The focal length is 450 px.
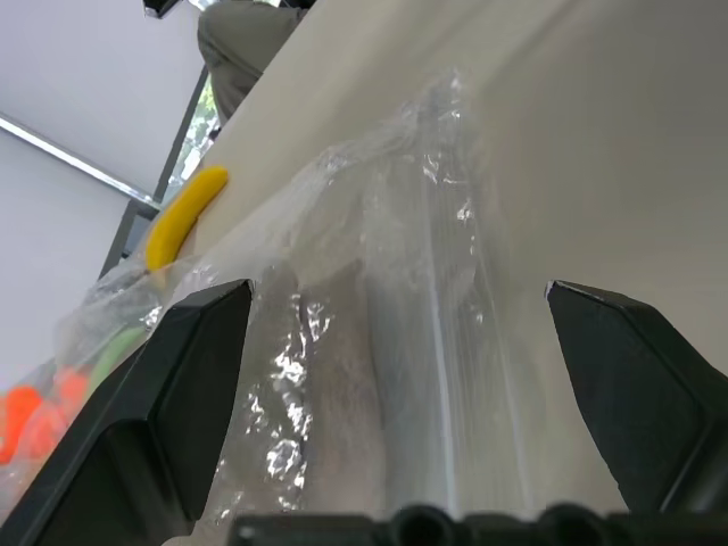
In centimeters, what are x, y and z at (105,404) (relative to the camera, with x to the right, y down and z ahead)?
(-3.6, 1.8, 6.1)

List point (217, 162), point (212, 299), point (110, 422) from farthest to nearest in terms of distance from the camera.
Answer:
point (217, 162) → point (212, 299) → point (110, 422)

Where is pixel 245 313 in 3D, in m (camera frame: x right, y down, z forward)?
(-0.026, 0.008, 0.098)

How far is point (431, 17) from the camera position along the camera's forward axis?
0.814 ft

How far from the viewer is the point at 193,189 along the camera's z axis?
18.98 inches

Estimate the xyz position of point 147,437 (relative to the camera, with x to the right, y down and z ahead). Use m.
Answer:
(-0.029, 0.022, 0.059)

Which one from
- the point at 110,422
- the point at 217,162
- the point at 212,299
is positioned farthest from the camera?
the point at 217,162

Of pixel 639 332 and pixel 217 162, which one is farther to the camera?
pixel 217 162

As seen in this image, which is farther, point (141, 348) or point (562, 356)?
point (562, 356)

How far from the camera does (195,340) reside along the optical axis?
2.79 inches

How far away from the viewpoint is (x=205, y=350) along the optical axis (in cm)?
7.4

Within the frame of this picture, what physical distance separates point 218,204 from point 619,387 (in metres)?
0.433

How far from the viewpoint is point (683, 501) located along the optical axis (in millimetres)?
65

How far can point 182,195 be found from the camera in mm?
494

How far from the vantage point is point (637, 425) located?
0.236 ft

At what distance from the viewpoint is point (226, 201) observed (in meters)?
0.437

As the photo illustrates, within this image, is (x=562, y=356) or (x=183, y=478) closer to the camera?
(x=183, y=478)

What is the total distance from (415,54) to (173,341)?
0.749ft

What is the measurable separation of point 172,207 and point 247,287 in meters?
0.444

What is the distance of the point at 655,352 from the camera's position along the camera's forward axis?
0.068 m
